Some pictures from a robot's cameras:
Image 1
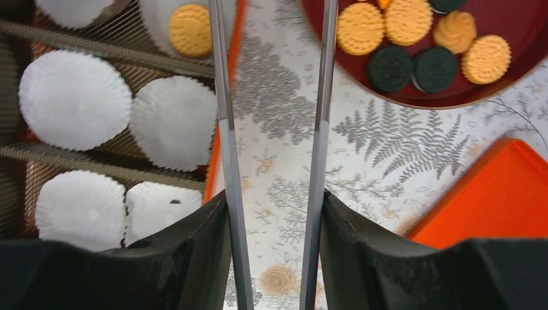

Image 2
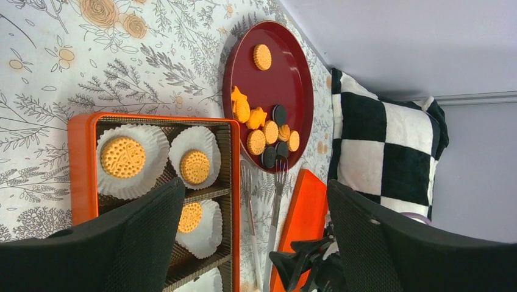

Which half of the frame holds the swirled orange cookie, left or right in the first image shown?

right

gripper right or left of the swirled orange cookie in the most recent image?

right

